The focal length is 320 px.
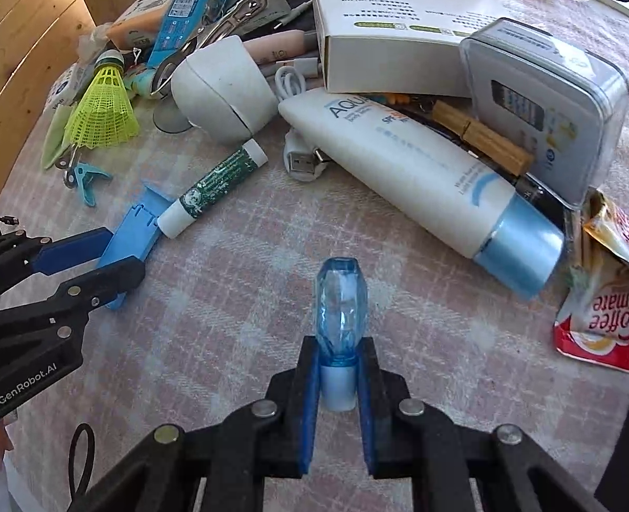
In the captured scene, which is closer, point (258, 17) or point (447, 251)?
point (447, 251)

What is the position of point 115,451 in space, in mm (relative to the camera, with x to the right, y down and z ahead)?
(-127, 120, 145)

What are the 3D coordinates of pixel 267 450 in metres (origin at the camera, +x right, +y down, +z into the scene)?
(-0.011, 0.044, 0.063)

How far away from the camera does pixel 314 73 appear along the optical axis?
17.9 centimetres

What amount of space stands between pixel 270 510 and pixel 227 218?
0.494 feet

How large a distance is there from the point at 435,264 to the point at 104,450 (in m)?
0.23

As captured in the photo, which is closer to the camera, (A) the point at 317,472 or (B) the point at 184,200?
(A) the point at 317,472

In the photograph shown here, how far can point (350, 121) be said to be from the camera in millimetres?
129

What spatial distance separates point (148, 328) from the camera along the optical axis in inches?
6.34

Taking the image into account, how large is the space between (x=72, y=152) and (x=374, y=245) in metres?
0.26

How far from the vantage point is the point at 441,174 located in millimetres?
113

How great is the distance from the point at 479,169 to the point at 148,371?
189 millimetres

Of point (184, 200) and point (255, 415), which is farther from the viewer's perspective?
point (184, 200)

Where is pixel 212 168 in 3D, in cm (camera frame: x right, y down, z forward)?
(-6.1, -5.2, 18.0)

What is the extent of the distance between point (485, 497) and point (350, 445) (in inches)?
3.06

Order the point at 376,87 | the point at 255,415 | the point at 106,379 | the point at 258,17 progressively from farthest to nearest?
the point at 258,17 → the point at 106,379 → the point at 376,87 → the point at 255,415

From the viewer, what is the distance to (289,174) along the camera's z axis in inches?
6.21

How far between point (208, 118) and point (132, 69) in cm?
17.0

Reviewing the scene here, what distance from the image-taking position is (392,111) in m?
0.13

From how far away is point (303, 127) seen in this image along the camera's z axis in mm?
139

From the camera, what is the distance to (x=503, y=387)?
111 mm

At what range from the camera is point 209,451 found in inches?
2.45

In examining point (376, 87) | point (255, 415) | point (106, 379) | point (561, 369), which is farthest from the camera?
point (106, 379)
